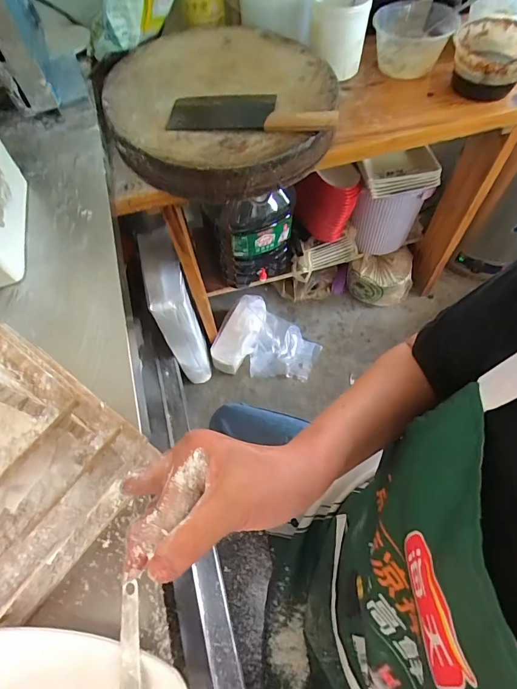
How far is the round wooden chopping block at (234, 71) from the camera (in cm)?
66.8
